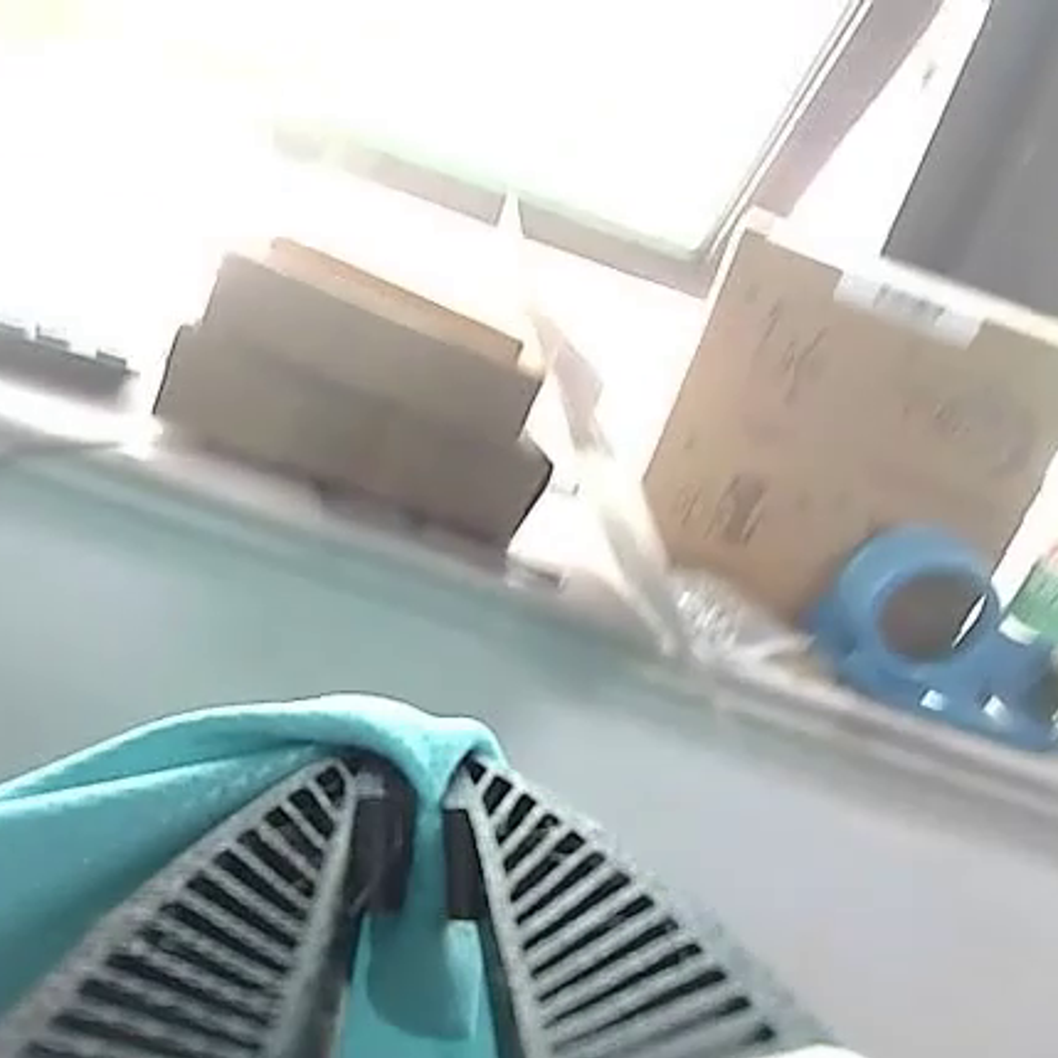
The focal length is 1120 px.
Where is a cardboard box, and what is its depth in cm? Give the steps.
Location: (864, 400)
Opposite edges: (798, 618), (928, 277)
Span in the image = √((928 - 798)² + (618 - 277)²) = 365 px
Actual span ≈ 19.9 cm
Distance = focal length × actual span / span in the image = 1120 × 19.9 / 365 = 61.1 cm
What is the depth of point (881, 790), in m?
0.593
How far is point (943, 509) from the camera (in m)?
0.625
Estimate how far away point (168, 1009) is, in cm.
8.9
